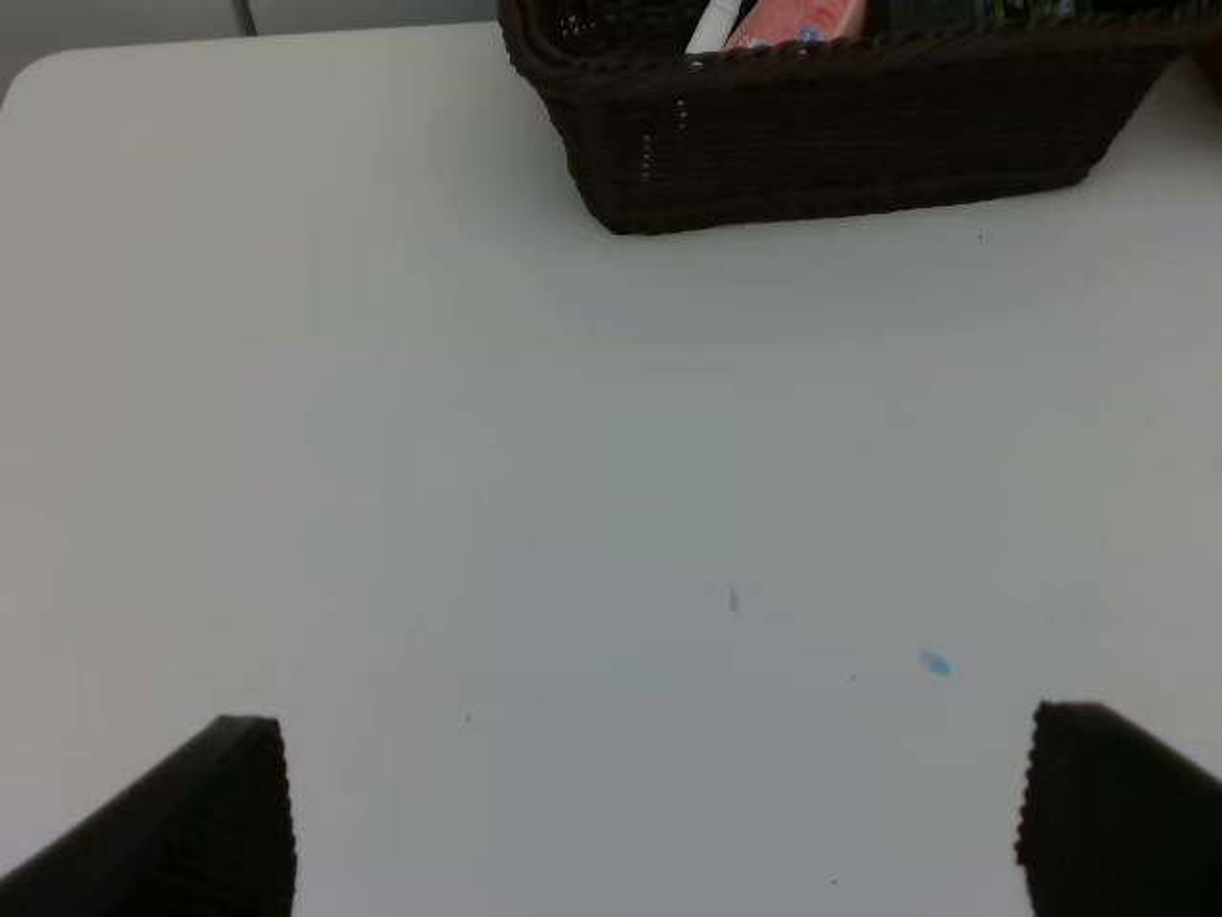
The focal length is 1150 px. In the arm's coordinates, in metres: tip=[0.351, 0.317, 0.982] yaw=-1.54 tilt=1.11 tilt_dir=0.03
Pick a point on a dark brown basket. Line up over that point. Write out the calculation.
Dark brown basket: pixel (839, 142)
Where the gripper would land: below the picture
Gap right in the picture ≈ 0.095 m
Gap up in the picture ≈ 0.373 m
Picture right, in the arm's axes = (cos(yaw), sin(yaw)) = (cos(-1.54), sin(-1.54)) = (0.031, -1.000)
Picture up, in the arm's axes = (-sin(yaw), cos(yaw)) = (1.000, 0.031)
Move = gap right · picture right + gap up · picture up = 0.095 · (0.031, -1.000) + 0.373 · (1.000, 0.031) = (0.376, -0.083) m
New position = tip + move = (0.351, 0.317) + (0.376, -0.083) = (0.727, 0.234) m
Distance to move = √(0.376² + (-0.083)²) = 0.385 m
Lined up before moving (within 0.02 m)? 0.385 ≥ 0.02, so no
